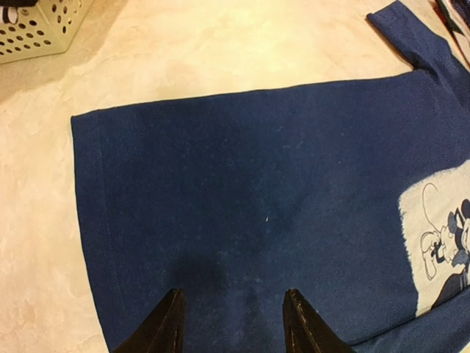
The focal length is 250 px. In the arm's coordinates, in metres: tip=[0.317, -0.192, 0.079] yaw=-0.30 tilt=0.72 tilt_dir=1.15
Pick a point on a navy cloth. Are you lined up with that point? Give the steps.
Navy cloth: at (236, 198)
Where the gripper would land if lowered vertically: (222, 277)
Error right in the image ≈ 0.009 m
Error up in the image ≈ 0.057 m
Image right, in the arm's axes = (cos(yaw), sin(yaw)) = (cos(-0.30), sin(-0.30)) = (0.955, -0.296)
Image up, in the arm's axes = (-sin(yaw), cos(yaw)) = (0.296, 0.955)
Move = error right × image right + error up × image up = 0.009 × (0.955, -0.296) + 0.057 × (0.296, 0.955) = (0.025, 0.052) m
New position = tip + move = (0.317, -0.192) + (0.025, 0.052) = (0.342, -0.140) m
Distance to move = √(0.025² + 0.052²) = 0.058 m
Lined up (within 0.02 m)? 0.058 ≥ 0.02, so no
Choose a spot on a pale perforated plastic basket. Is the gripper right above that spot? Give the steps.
Pale perforated plastic basket: at (45, 31)
Where the gripper would land if lowered vertically: (222, 277)
Error right in the image ≈ -0.180 m
Error up in the image ≈ 0.200 m
Image right, in the arm's axes = (cos(yaw), sin(yaw)) = (cos(-0.30), sin(-0.30)) = (0.955, -0.296)
Image up, in the arm's axes = (-sin(yaw), cos(yaw)) = (0.296, 0.955)
Move = error right × image right + error up × image up = -0.180 × (0.955, -0.296) + 0.200 × (0.296, 0.955) = (-0.113, 0.244) m
New position = tip + move = (0.317, -0.192) + (-0.113, 0.244) = (0.204, 0.052) m
Distance to move = √((-0.113)² + 0.244²) = 0.269 m
Lined up (within 0.02 m)? 0.269 ≥ 0.02, so no
